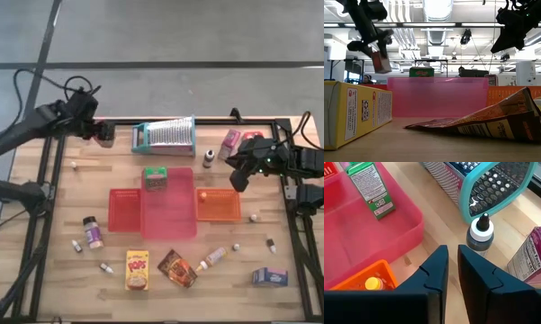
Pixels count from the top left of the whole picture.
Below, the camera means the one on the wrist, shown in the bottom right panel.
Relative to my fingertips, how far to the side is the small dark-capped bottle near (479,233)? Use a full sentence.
The lateral shift required before the jaws line up with the small dark-capped bottle near (479,233) is 3.7 centimetres right.

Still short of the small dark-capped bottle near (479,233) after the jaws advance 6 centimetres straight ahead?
yes

